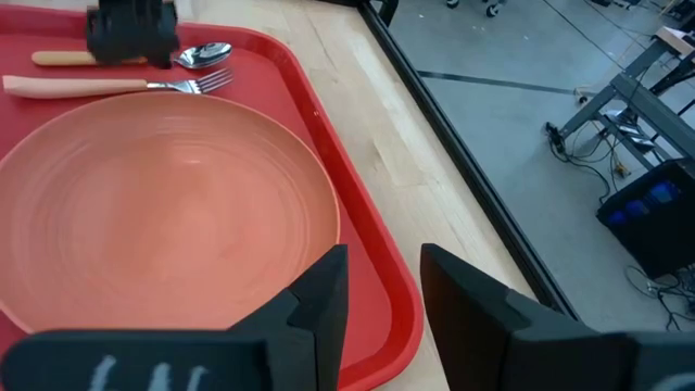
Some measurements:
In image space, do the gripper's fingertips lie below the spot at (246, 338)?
No.

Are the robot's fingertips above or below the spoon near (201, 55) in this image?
Below.

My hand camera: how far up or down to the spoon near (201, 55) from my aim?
Up 67 millimetres.

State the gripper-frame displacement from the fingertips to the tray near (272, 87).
Left 107 millimetres, up 31 millimetres and forward 358 millimetres.

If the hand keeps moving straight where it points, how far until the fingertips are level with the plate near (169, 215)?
About 165 millimetres.

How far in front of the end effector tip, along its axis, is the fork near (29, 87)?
About 219 millimetres.

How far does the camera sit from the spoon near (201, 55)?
About 401 millimetres.

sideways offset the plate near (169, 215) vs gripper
Left 157 millimetres.

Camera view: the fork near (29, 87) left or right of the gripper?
Left.

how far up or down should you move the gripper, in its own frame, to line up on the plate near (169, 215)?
Down 59 millimetres.

